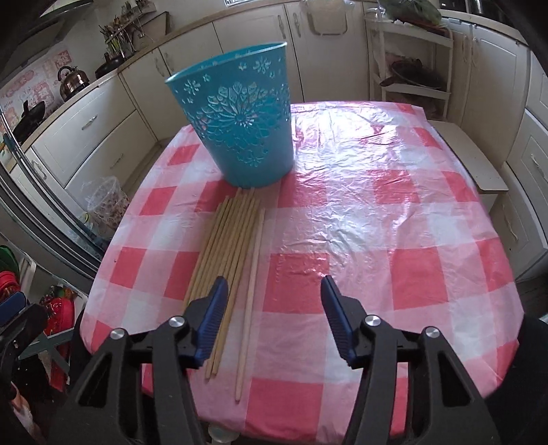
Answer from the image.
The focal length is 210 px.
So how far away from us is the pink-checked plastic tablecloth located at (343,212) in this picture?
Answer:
approx. 21.3 cm
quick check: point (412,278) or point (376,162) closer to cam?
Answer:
point (412,278)
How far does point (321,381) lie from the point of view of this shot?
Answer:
approx. 12.4 cm
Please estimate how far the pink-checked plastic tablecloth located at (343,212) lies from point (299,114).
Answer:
approx. 24.1 cm
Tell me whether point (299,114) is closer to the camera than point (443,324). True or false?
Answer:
false
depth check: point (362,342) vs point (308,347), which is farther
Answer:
point (308,347)
